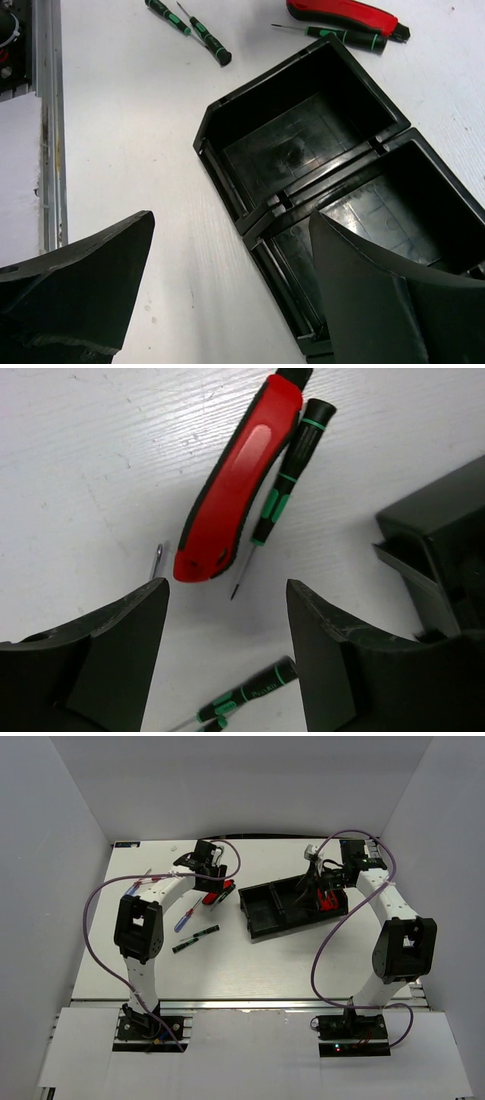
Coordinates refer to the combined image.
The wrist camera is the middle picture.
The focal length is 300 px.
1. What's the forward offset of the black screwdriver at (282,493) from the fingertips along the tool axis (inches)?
2.8 inches
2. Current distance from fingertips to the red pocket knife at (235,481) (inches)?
2.7 inches
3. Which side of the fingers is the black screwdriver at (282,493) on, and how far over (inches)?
1.4 inches right
